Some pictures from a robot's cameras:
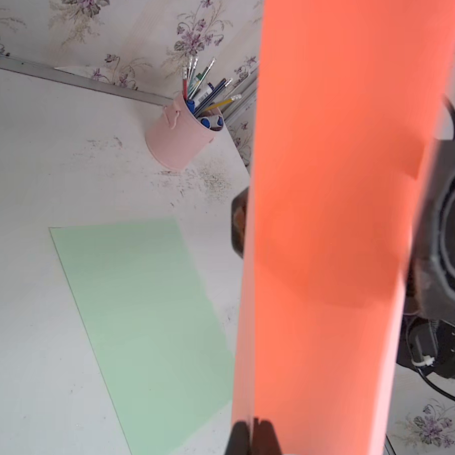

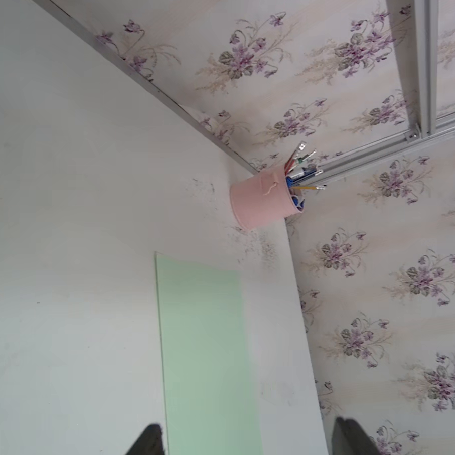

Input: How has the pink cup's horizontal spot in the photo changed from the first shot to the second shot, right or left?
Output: right
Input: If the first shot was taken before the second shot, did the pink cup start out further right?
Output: no
